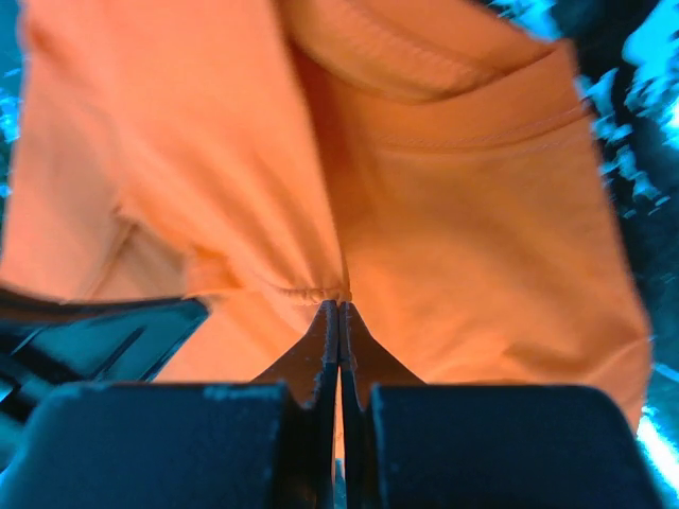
Query: Compare the depth of the point at (649, 460) and the point at (34, 303); which is closer to the camera?
[1] the point at (34, 303) [2] the point at (649, 460)
Result: [2]
Query: Compare the depth of the point at (112, 199) and the point at (396, 278); which is closer to the camera?
[1] the point at (112, 199) [2] the point at (396, 278)
Result: [2]
Query: Compare the depth of the point at (463, 308) and the point at (609, 83); which is closer to the camera?
[1] the point at (463, 308) [2] the point at (609, 83)
Result: [2]
Query: Need depth of the point at (317, 279) from the camera.
[1] 4.4 centimetres [2] 17.9 centimetres [3] 8.9 centimetres [4] 35.9 centimetres
Result: [2]
